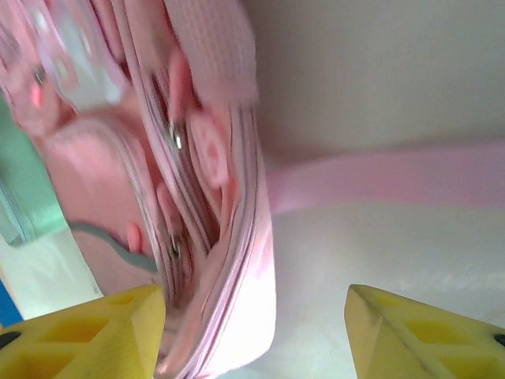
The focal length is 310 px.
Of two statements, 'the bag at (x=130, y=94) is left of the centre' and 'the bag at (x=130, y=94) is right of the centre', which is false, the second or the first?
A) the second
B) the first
A
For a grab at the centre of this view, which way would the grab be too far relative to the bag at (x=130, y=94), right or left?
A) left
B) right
B
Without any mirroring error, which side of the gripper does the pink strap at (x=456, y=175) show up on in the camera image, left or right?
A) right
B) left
A
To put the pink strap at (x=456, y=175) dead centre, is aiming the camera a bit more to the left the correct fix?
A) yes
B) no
B
